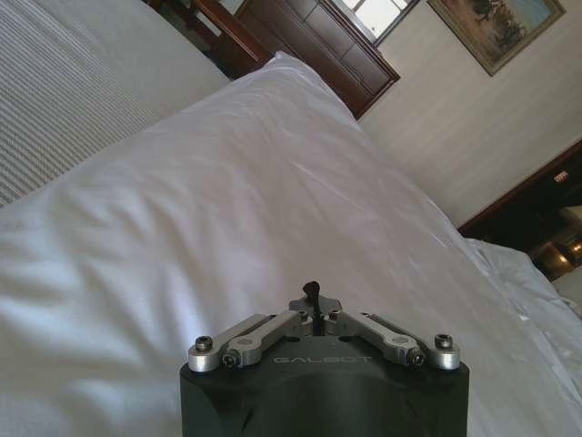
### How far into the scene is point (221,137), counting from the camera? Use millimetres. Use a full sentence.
Point (221,137) lies at roughly 416 mm from the camera.

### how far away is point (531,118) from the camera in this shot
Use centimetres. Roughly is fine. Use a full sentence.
In camera coordinates, point (531,118) has a depth of 298 cm.

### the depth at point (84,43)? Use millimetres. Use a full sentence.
Point (84,43) sits 674 mm from the camera.

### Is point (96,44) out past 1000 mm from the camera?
no

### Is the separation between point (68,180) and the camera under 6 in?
no

